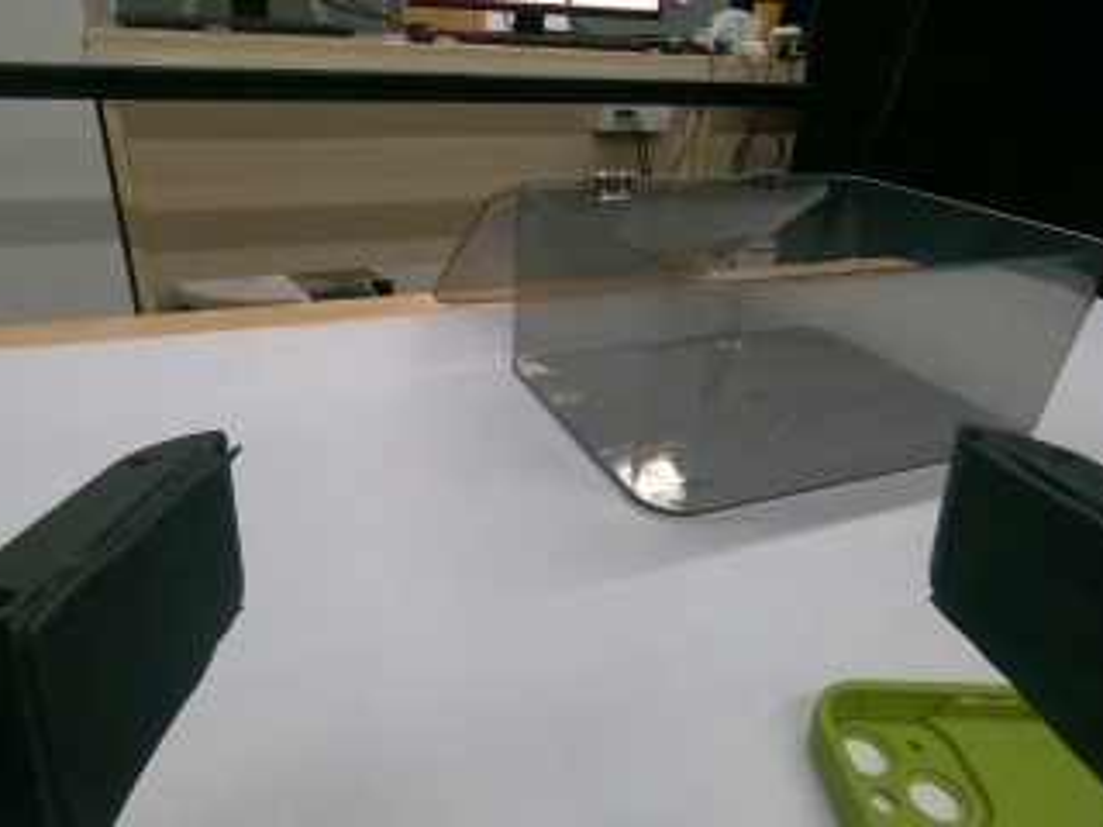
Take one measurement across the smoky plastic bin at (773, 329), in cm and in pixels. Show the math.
True span ≈ 26.0 cm
Edge pixels: (514, 350), (1076, 336)
Apparent span = √((1076 - 514)² + (350 - 336)²) = 562 px
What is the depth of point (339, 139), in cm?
138.6
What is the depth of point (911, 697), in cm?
20.9
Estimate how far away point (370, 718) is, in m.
0.21
